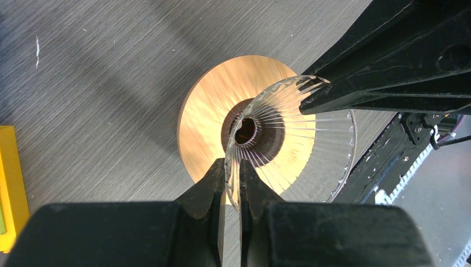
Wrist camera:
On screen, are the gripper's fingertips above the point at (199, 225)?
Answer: Yes
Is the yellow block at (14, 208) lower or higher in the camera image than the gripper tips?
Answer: Lower
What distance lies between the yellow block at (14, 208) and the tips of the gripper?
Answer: Approx. 18.6 centimetres
